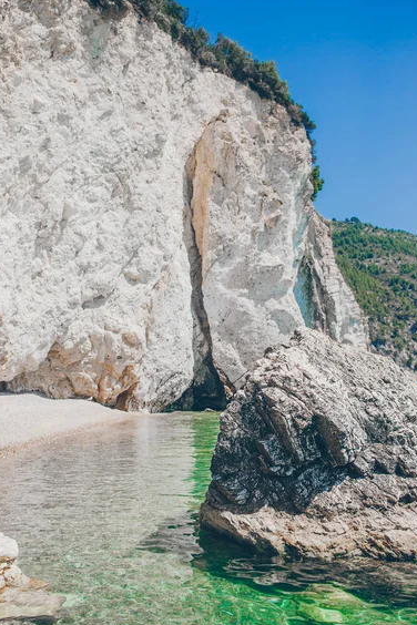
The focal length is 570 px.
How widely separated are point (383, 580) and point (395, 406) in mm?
2402

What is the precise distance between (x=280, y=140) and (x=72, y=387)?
1978cm

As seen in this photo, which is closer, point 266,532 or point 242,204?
point 266,532

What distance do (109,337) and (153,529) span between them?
14572mm

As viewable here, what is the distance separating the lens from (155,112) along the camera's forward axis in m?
25.1

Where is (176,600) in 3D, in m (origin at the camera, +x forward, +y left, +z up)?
(5.47, 0.30, -2.76)

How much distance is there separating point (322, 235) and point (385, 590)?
127 ft

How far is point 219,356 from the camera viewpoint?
28422 millimetres

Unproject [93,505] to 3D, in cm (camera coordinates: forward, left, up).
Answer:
(862, 173, -292)

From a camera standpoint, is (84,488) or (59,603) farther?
(84,488)

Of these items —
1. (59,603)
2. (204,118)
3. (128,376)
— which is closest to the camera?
(59,603)

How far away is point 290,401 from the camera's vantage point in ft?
23.0

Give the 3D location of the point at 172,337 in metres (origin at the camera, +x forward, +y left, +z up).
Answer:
(25.27, 1.59, -1.10)

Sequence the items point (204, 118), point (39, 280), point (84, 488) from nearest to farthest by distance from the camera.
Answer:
1. point (84, 488)
2. point (39, 280)
3. point (204, 118)

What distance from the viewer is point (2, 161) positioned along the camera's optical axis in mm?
17250

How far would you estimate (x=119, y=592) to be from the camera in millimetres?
5598

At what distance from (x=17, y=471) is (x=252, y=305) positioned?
775 inches

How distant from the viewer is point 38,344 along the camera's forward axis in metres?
18.8

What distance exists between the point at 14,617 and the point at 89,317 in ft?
55.3

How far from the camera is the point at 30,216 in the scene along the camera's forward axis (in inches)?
727

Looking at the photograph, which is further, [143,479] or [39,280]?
[39,280]

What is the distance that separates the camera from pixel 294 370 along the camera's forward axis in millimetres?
7426

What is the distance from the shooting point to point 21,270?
18125 millimetres
